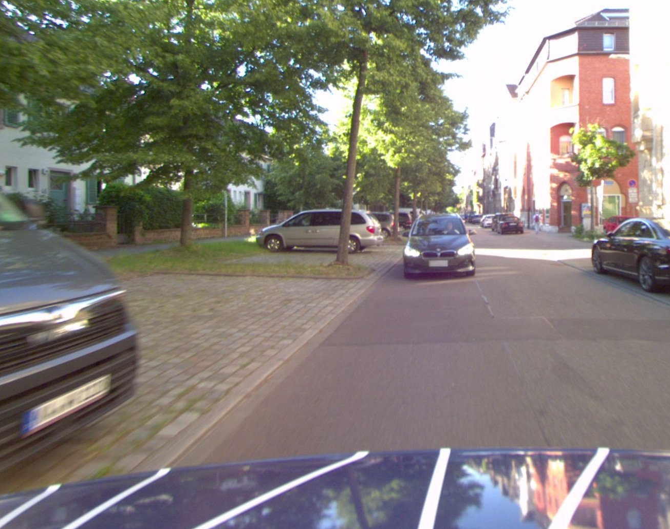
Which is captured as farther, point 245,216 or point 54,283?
point 245,216

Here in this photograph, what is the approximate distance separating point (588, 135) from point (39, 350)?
1135 inches

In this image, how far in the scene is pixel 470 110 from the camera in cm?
2226

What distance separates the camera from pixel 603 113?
1149 inches

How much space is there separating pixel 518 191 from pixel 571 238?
23.3 meters

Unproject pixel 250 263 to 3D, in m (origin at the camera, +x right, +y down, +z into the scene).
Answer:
(-2.46, -0.09, 16.30)

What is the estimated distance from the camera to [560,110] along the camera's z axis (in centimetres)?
3092

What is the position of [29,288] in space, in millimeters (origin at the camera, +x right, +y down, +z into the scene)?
(-1706, 110, 3287)

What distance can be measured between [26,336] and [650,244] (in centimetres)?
929

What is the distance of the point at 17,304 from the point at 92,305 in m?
0.45

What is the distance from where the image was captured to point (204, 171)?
46.8 feet

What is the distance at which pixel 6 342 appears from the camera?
2831 mm

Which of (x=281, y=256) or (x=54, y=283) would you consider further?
(x=281, y=256)

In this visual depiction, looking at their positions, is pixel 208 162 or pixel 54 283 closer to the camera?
pixel 54 283

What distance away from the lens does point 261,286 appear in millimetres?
11411

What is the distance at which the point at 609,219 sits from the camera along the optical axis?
27.4m

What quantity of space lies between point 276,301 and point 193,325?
80.6 inches

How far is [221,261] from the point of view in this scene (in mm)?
16386

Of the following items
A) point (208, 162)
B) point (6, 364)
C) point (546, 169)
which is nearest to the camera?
point (6, 364)

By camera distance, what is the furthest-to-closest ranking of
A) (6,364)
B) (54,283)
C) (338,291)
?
(338,291)
(54,283)
(6,364)

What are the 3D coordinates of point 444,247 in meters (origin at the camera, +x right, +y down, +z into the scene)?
(2.79, -0.41, 11.42)

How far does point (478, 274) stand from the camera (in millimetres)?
12567

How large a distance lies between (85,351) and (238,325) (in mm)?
4391
